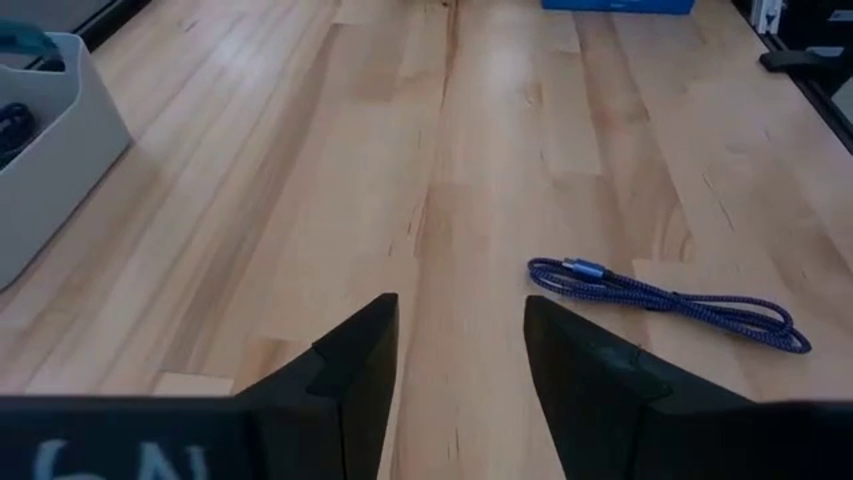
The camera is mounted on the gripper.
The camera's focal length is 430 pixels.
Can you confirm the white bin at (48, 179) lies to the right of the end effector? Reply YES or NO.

NO

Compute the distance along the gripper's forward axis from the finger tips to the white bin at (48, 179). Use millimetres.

Roughly 197 millimetres ahead of the tips.

